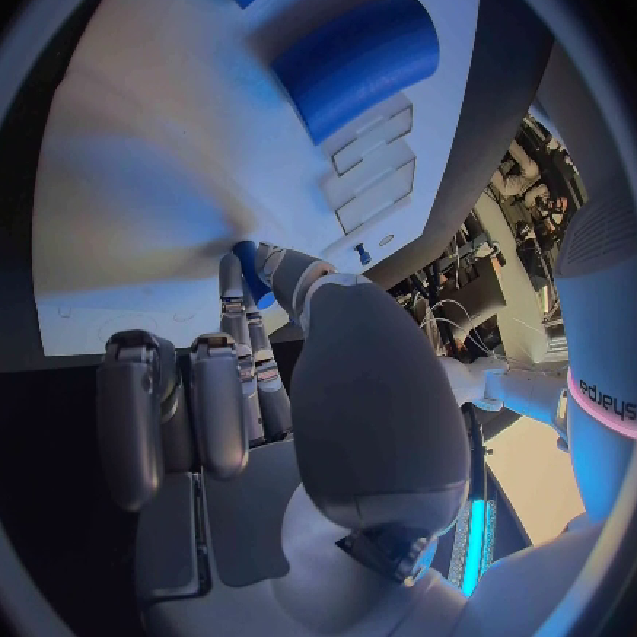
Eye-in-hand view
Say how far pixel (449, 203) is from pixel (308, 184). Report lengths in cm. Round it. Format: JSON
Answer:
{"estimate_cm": 27}
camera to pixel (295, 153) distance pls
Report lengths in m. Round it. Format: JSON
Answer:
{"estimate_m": 0.10}
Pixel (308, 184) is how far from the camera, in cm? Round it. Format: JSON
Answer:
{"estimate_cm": 12}
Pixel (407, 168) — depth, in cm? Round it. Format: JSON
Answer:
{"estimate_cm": 12}
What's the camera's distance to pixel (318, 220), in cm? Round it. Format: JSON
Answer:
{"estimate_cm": 16}
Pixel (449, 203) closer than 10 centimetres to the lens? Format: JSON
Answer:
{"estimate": false}
